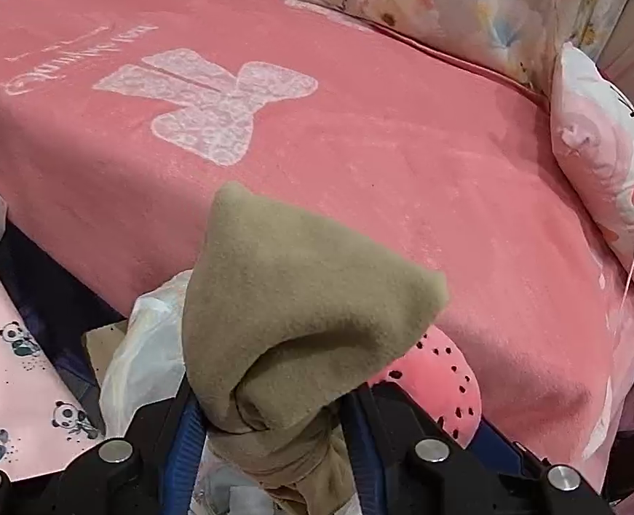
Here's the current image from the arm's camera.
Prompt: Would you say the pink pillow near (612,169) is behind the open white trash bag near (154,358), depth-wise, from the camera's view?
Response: yes

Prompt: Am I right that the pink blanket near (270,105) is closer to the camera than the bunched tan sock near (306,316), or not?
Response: no

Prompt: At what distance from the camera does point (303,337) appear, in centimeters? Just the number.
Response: 8.4

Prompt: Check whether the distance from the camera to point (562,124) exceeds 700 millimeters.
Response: no

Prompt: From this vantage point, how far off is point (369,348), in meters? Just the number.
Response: 0.081

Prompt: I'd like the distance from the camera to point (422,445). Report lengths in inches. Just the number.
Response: 3.0

